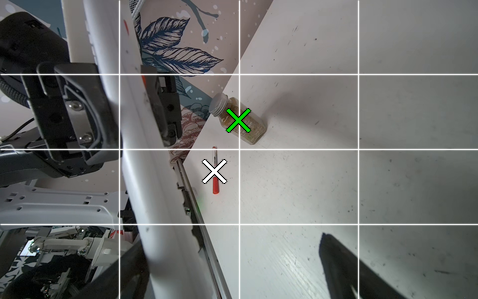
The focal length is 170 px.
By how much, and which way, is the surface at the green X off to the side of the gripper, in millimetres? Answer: 4 to the right
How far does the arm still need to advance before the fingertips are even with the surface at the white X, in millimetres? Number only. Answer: 295
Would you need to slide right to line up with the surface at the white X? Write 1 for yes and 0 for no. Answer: 0
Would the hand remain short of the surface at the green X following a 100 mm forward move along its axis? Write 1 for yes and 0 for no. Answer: 1
